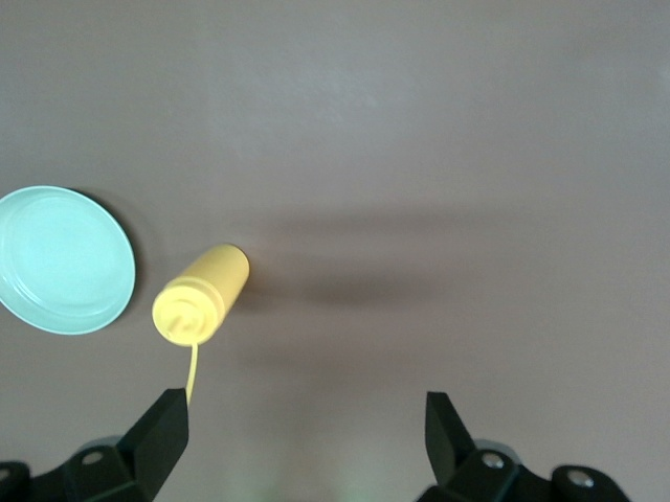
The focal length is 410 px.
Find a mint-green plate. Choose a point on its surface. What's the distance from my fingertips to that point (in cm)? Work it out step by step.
Where the fingertips would meet: at (310, 400), depth ~ 16.4 cm
Mint-green plate: at (66, 253), depth ~ 53.5 cm
Ahead = object depth - fingertip depth = 53.5 - 16.4 = 37.1 cm
Right of the fingertips ~ -35.1 cm
Down from the fingertips ~ -5.9 cm
Total distance = sqrt(ahead**2 + right**2 + down**2) = sqrt(37.1**2 + (-35.1)**2 + (-5.9)**2) = 51.4 cm
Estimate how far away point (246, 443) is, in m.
0.617
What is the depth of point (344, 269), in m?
0.542
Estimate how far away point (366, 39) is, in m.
0.469
